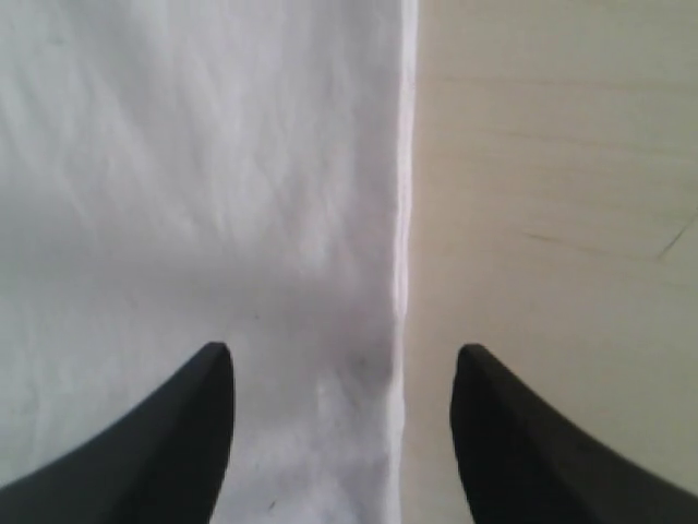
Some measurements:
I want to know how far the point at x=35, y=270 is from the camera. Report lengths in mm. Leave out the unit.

162

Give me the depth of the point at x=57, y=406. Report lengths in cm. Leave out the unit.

18.1

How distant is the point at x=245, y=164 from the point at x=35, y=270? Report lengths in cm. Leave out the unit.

8.0

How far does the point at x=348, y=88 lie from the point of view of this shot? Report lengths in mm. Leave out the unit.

118

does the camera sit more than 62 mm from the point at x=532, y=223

yep

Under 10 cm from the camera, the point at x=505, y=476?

yep

